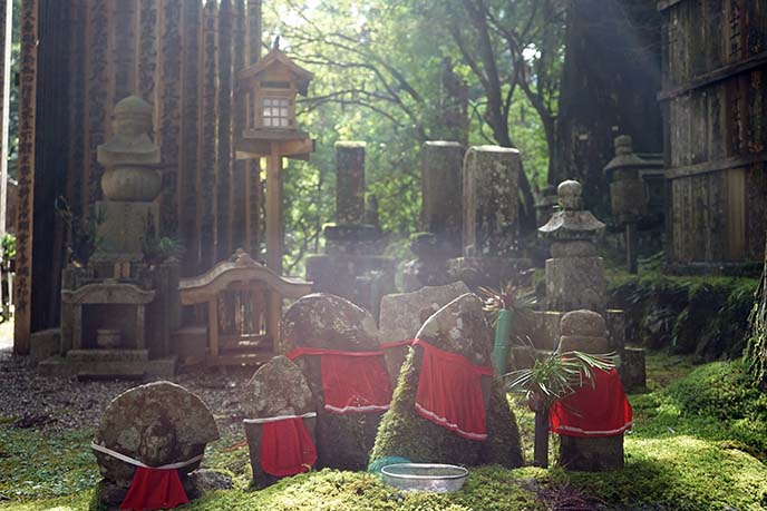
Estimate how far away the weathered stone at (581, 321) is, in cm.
451.6
